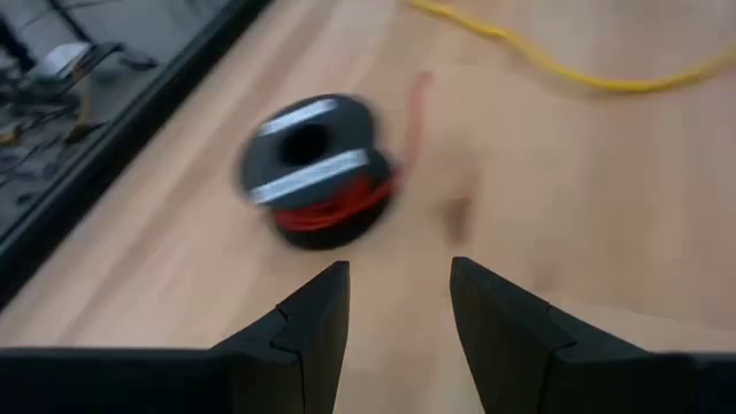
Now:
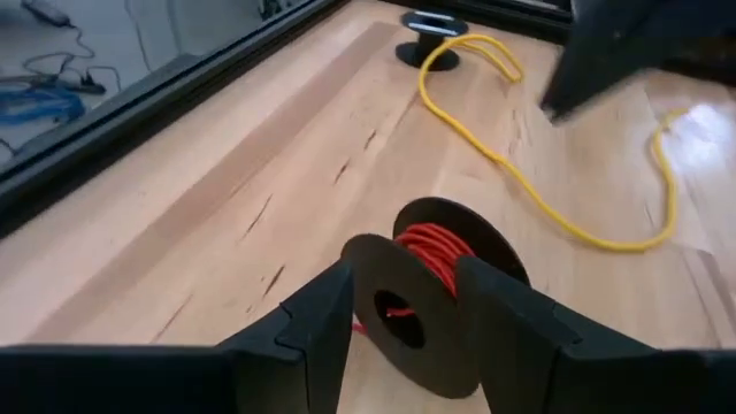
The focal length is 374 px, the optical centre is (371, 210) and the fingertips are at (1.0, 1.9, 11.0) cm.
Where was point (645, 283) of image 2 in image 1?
[703, 118]
